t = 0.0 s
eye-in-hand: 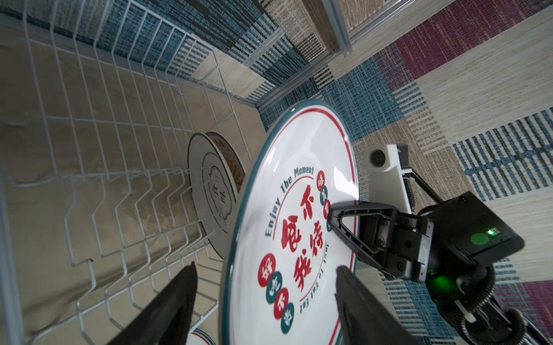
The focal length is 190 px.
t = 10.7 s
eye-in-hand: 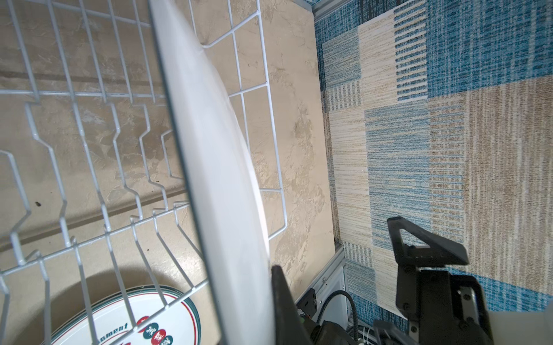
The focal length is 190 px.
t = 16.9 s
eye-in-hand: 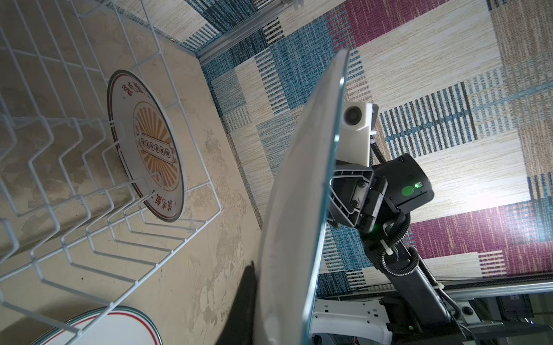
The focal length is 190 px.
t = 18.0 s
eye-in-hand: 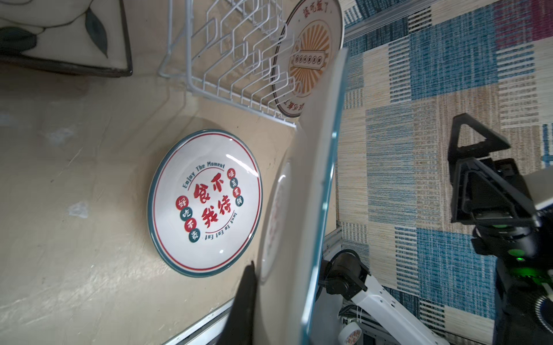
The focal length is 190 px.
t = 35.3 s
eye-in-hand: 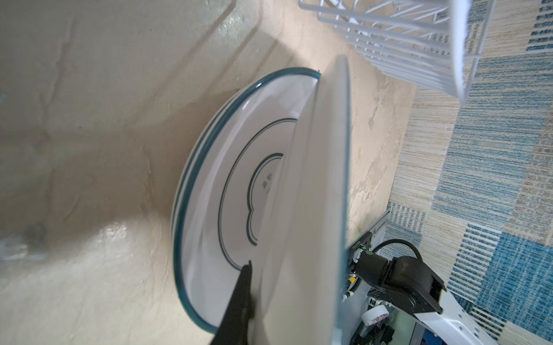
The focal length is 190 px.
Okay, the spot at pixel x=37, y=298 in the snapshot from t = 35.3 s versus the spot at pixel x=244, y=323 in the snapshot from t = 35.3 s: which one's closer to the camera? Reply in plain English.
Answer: It looks like the spot at pixel x=244, y=323 in the snapshot from t = 35.3 s is nearer.
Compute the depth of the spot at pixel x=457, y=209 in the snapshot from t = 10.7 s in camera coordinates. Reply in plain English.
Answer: Close to 457 mm.
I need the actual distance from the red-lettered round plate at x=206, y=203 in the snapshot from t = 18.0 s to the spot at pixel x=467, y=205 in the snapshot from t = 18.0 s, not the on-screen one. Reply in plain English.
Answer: Roughly 341 mm in a straight line.
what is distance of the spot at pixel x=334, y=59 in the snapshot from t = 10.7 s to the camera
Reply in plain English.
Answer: About 594 mm.
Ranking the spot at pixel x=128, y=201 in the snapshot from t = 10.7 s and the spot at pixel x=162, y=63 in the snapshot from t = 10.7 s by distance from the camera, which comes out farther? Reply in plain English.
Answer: The spot at pixel x=128, y=201 in the snapshot from t = 10.7 s is further away.
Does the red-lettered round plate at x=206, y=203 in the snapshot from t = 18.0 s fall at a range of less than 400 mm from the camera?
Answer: yes
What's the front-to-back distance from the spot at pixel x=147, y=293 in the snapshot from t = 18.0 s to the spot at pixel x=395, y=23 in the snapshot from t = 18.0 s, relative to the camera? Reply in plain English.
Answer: 447 mm, approximately.
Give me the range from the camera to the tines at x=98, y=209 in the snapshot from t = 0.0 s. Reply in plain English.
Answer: Looks like 273 mm.
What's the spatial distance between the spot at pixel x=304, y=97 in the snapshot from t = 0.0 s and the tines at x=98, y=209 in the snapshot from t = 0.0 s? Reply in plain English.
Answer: About 700 mm apart.
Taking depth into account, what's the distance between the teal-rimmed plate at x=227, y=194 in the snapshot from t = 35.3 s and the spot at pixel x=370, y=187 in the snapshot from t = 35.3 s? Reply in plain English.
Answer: ~413 mm
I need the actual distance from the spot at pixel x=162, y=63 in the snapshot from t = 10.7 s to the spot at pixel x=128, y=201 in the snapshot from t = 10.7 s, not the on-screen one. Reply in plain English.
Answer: Somewhere around 271 mm.
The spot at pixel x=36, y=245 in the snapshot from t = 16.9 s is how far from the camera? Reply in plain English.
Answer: About 219 mm from the camera.
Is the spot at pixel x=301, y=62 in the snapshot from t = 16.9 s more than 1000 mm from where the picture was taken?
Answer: no
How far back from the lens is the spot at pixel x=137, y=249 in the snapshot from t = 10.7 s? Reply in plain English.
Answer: Close to 260 mm.
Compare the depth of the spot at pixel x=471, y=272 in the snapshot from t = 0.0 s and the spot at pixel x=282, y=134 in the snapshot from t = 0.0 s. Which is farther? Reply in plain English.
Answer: The spot at pixel x=471, y=272 in the snapshot from t = 0.0 s.
